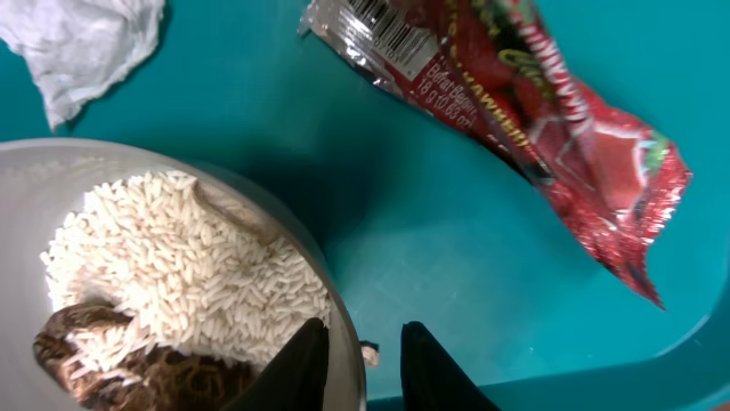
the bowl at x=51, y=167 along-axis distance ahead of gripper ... 2.7 cm
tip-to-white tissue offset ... 7.7 cm to the left / 6.9 cm up / 4.1 cm forward
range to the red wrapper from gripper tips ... 7.1 cm
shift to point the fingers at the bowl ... 8.8 cm to the left / 3.7 cm up
